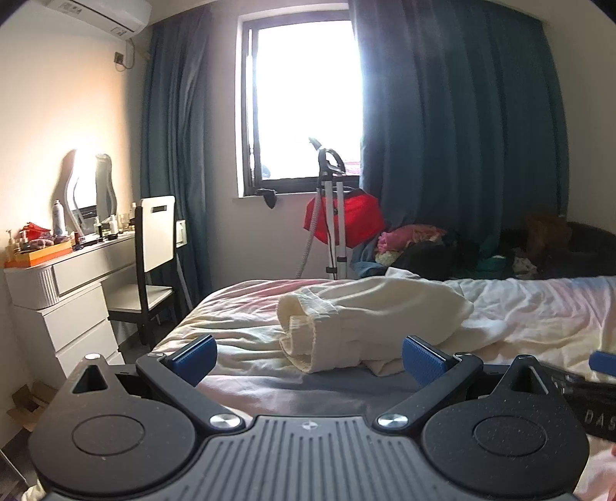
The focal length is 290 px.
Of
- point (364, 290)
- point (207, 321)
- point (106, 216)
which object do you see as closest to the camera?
point (364, 290)

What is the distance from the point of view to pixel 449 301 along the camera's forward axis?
477mm

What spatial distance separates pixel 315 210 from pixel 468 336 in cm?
104.6

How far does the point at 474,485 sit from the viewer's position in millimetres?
35

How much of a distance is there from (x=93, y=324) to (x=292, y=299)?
1.044 meters

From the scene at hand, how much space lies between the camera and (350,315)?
0.404 meters

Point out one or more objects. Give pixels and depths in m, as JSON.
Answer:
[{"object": "bed", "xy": [238, 312], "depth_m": 0.619}, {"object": "chair", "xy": [153, 262], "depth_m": 1.293}, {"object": "white dresser", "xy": [65, 293], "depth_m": 0.821}, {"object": "garment steamer", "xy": [331, 216], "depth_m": 1.245}, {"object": "cream garment", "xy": [369, 320], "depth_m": 0.406}]

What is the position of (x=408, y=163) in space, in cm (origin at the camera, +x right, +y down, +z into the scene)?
(58.6, -60.6, 158.5)

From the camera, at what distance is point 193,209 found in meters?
1.845

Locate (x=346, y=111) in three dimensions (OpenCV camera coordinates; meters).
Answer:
(0.245, -1.041, 1.753)

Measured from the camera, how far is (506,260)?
1.204 m

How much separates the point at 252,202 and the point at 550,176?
217.0 cm

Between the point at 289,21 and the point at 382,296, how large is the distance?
2.299 meters

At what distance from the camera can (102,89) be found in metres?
1.249

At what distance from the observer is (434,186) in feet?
5.276

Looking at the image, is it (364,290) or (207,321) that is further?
(207,321)

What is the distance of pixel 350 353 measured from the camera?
1.329 ft

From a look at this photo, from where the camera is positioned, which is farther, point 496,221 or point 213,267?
point 213,267
